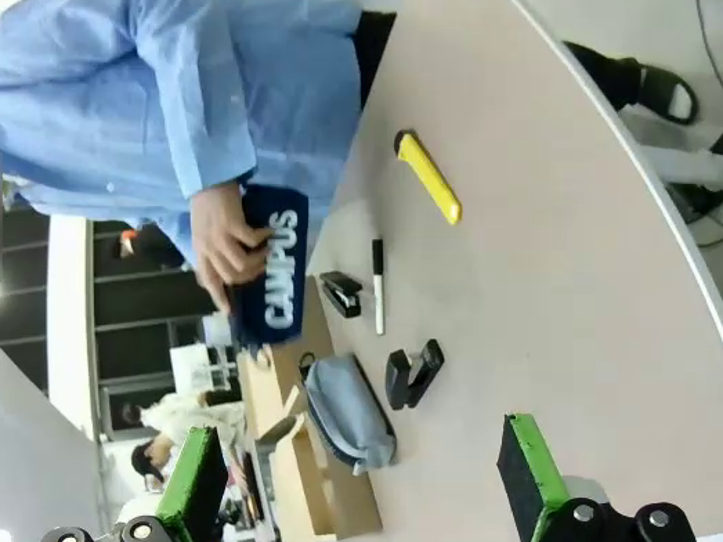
The range from the camera to point (x=607, y=414) is 13.2 inches.
The z-distance from the camera to point (x=454, y=293) is 20.9 inches.
The distance from point (x=125, y=538) to point (x=286, y=26) is 29.2 inches.
The nearer to the camera, of point (x=273, y=103) and point (x=125, y=538), is point (x=125, y=538).
Between point (x=192, y=115) and point (x=325, y=227), the one more in the foreground is point (x=192, y=115).
